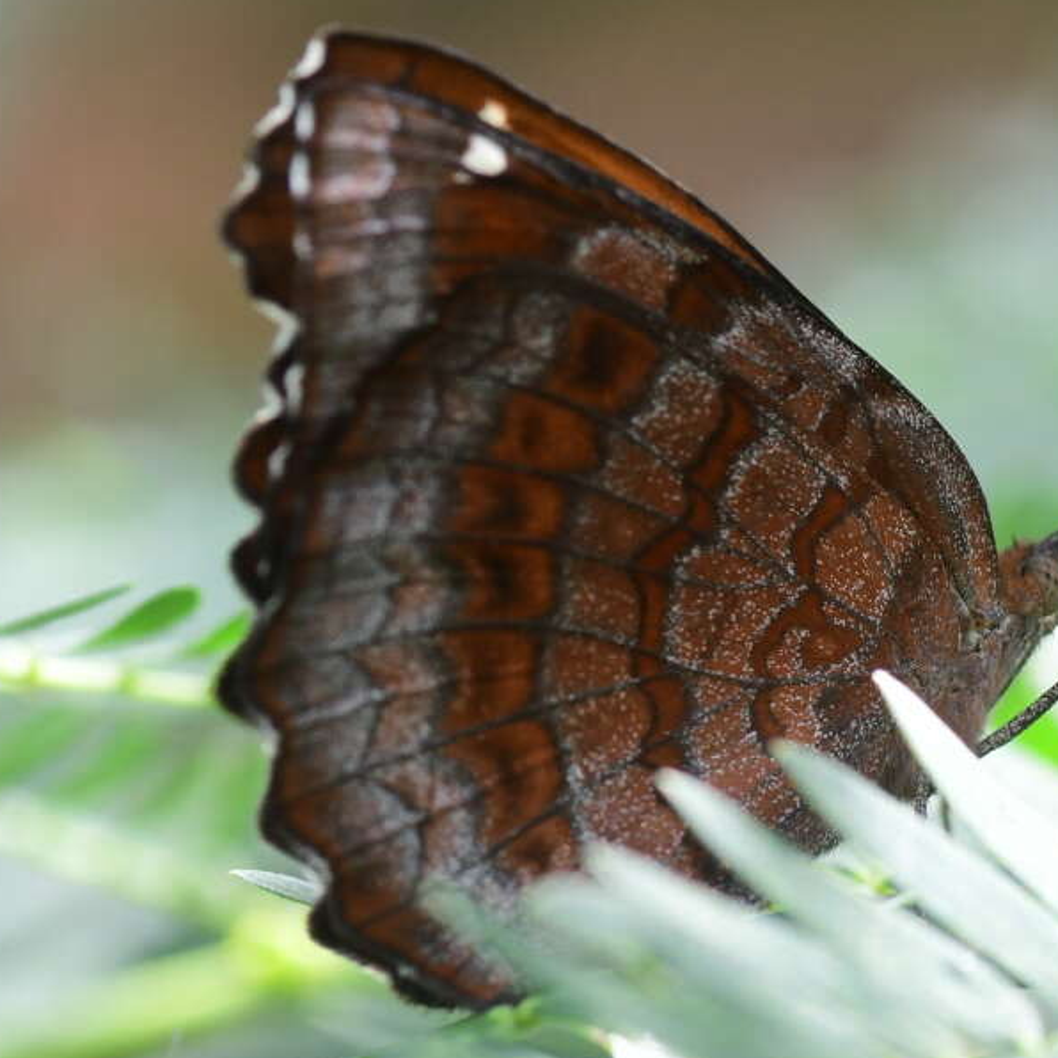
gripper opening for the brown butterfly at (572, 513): 30 millimetres
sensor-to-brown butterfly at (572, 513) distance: 115 millimetres
